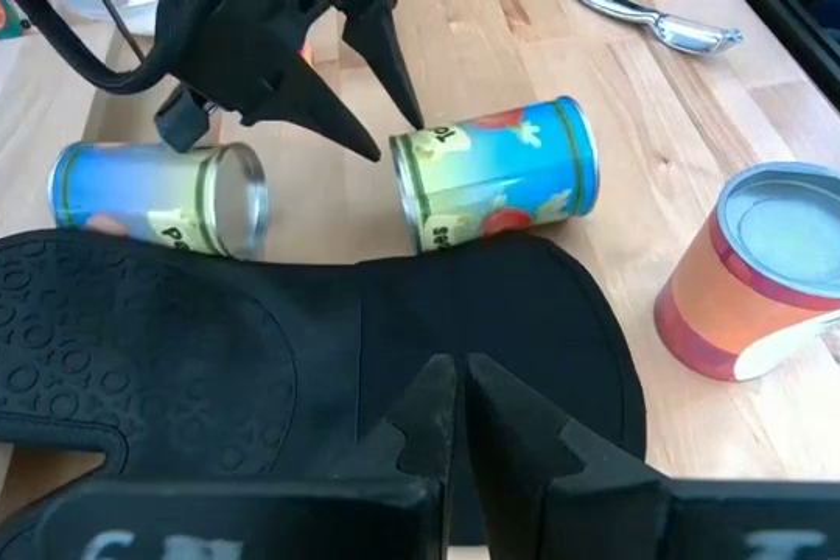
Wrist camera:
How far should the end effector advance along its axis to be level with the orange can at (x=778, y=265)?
It's 8.6 centimeters.

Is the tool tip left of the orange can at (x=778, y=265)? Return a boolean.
true

